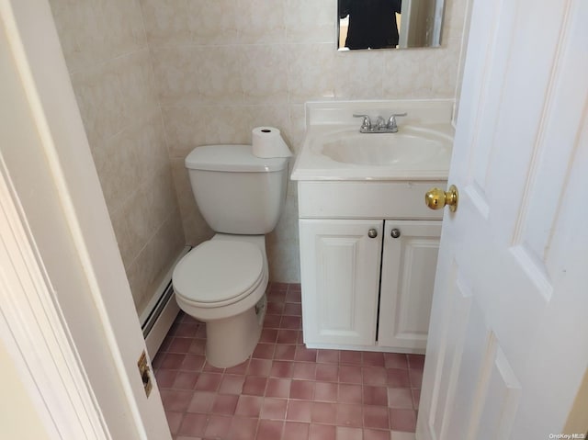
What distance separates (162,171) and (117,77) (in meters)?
0.47

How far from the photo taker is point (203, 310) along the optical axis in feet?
5.01

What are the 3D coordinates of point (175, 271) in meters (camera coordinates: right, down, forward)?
(-0.45, 0.20, 1.64)

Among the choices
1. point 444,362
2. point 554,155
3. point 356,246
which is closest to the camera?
point 554,155

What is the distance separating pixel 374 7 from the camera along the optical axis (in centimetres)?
156

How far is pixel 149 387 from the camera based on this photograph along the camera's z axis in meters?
0.62

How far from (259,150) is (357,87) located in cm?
47

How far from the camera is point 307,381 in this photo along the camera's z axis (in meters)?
1.67

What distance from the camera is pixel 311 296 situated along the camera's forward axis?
1.64 meters

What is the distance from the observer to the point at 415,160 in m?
1.60

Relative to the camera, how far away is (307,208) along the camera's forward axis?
1.45 metres

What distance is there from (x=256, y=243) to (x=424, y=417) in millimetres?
950

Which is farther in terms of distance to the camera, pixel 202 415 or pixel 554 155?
pixel 202 415

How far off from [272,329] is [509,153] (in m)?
1.47

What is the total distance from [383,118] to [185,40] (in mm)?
850

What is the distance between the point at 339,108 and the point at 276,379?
3.65 feet

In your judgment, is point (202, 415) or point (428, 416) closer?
point (428, 416)

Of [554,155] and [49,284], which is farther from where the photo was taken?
[554,155]

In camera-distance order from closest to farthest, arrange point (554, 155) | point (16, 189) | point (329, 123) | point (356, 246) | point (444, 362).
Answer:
point (16, 189), point (554, 155), point (444, 362), point (356, 246), point (329, 123)

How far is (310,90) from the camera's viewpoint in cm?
175

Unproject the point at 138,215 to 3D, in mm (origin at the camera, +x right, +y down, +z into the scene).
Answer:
(-613, -18, 1688)

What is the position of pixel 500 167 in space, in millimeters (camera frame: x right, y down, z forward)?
(341, -87, 710)

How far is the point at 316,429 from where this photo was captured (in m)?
1.48
